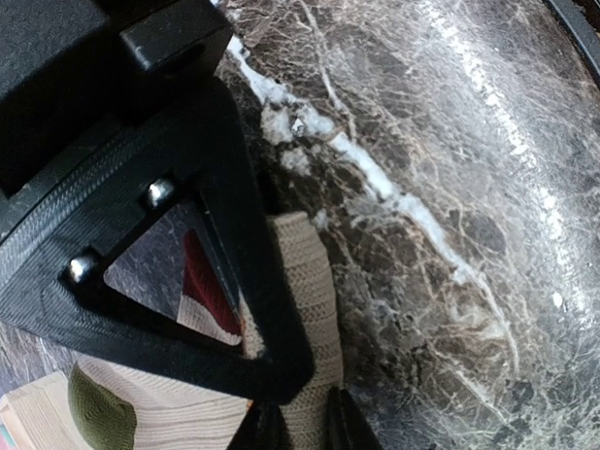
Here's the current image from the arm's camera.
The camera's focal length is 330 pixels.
Prompt: Point (222, 114): less than 30 millimetres from camera? Answer yes or no.
Response: No.

Prompt: Tell me the distance between point (222, 114) and point (432, 196).
Response: 61 millimetres.

Prompt: In this picture, how far from the camera is point (462, 22)?
Response: 79 millimetres.

Prompt: Of the two, point (320, 259) and point (127, 177), which is closest to the camera?
Response: Point (127, 177).

Prompt: Let me know the depth of point (400, 36).
Response: 87 millimetres.

Prompt: Along the viewing direction, how far away is point (417, 263)?
Response: 93 millimetres.

